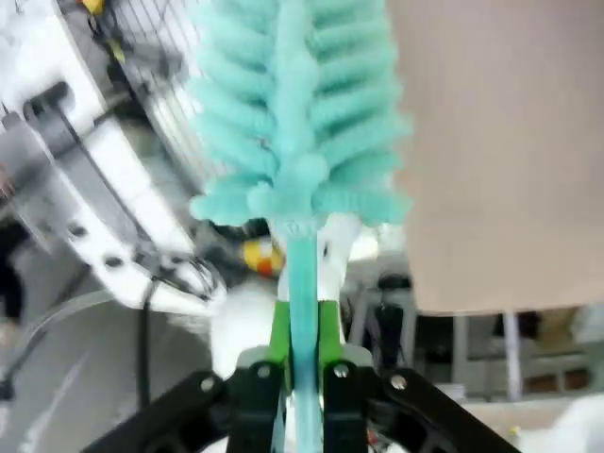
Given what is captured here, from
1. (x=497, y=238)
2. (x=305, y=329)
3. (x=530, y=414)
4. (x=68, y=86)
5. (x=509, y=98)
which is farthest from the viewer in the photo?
(x=530, y=414)

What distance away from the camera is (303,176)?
91 mm

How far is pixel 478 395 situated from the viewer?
1.989 m

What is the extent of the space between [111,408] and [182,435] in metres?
2.258

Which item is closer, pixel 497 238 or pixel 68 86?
pixel 497 238

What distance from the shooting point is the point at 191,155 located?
74.0 cm

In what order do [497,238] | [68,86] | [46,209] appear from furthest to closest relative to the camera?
[46,209], [68,86], [497,238]

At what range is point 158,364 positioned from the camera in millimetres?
1839

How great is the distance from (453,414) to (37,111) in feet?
2.617

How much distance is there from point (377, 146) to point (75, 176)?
35.08 inches

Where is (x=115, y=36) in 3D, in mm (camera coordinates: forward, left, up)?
(555, 389, 410)

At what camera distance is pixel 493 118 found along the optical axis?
0.379m

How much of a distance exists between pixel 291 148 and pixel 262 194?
15mm

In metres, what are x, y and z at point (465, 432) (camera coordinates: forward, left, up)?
(0.071, -0.043, -0.052)

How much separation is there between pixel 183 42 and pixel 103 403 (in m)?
2.077

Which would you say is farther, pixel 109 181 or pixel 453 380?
pixel 453 380

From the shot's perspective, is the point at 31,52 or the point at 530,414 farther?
the point at 530,414

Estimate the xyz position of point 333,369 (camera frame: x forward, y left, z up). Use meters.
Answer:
(0.105, -0.010, -0.044)

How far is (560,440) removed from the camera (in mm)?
1201

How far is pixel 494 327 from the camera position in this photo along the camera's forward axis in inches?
69.18

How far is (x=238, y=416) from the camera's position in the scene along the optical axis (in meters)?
0.084

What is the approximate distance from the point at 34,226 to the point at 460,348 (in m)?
1.641

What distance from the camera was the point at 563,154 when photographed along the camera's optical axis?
14.54 inches
